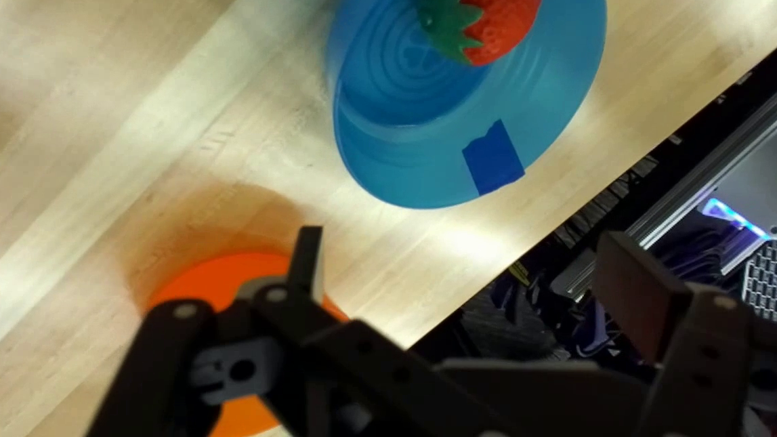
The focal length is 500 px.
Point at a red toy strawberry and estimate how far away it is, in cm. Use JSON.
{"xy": [505, 3], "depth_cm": 18.1}
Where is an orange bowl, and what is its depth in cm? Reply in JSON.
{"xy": [228, 278], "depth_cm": 25.6}
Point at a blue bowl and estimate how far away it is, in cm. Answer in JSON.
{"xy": [410, 176], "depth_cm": 23.7}
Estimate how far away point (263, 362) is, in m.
0.112
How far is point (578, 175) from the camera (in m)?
0.347
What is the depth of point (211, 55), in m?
0.197
